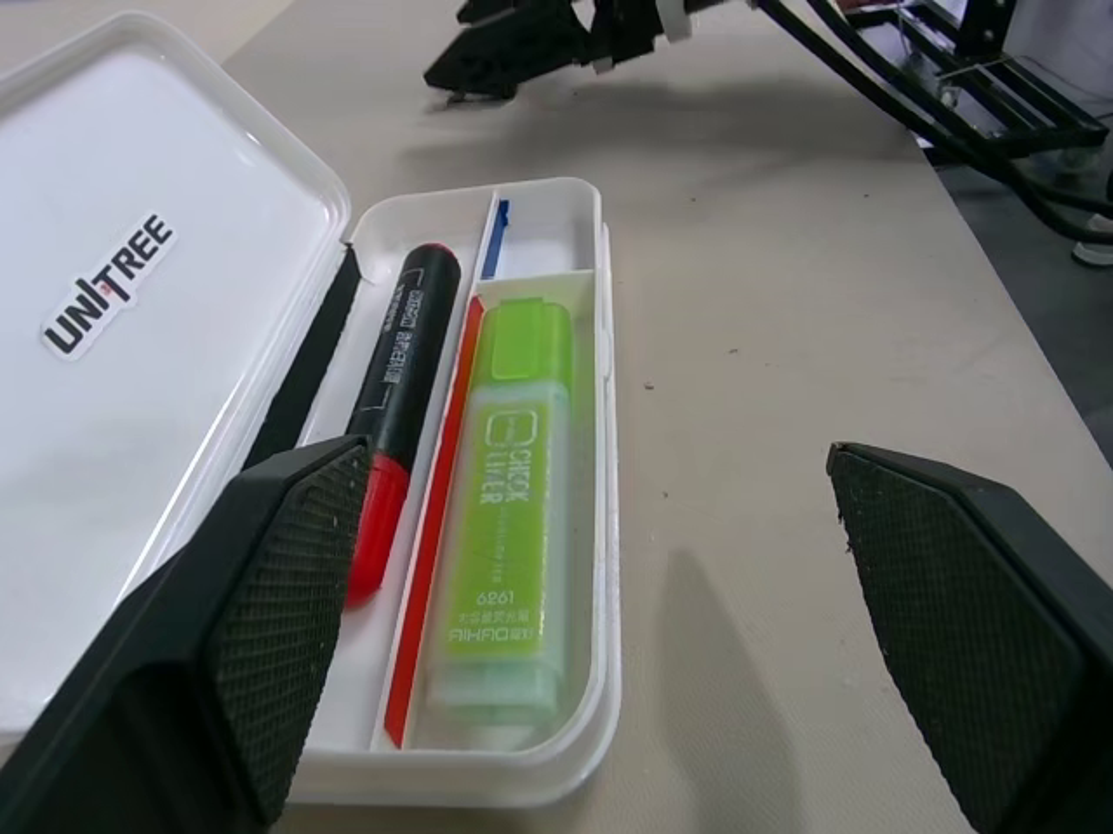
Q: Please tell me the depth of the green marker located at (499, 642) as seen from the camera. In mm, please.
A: Approximately 119 mm.
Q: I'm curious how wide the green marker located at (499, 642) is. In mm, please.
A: It's about 25 mm across.
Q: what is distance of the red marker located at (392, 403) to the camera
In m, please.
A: It's about 0.163 m away.
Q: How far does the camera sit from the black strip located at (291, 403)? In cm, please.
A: That's 18.0 cm.
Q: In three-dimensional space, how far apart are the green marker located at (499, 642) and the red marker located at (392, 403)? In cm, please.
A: About 6.8 cm.
